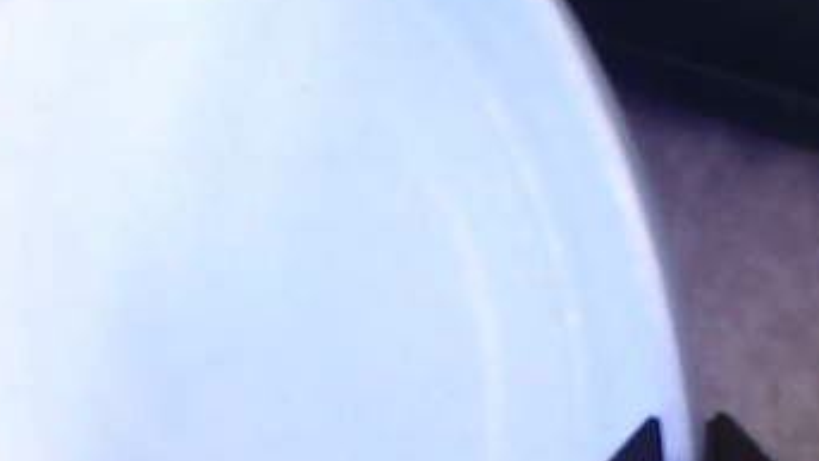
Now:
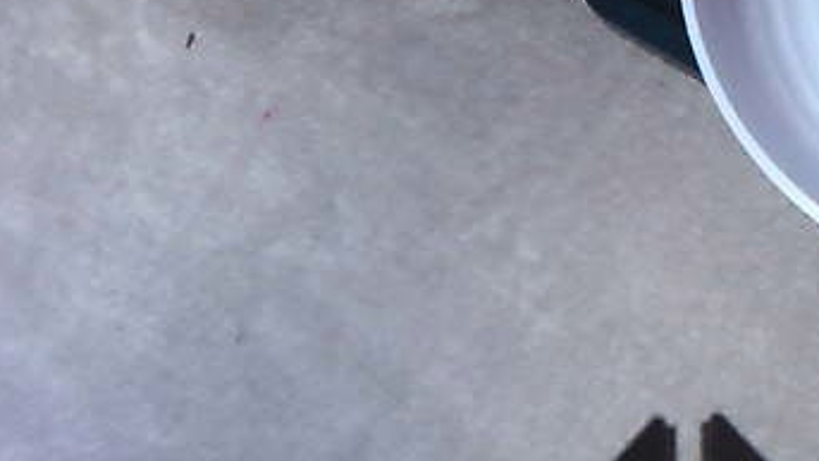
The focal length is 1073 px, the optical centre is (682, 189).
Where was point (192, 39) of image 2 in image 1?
hidden
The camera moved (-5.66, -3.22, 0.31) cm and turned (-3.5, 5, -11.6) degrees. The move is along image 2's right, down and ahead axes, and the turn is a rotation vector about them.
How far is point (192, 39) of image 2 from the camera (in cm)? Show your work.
In image 1: hidden, so can't triangulate
Depth: about 36.1 cm
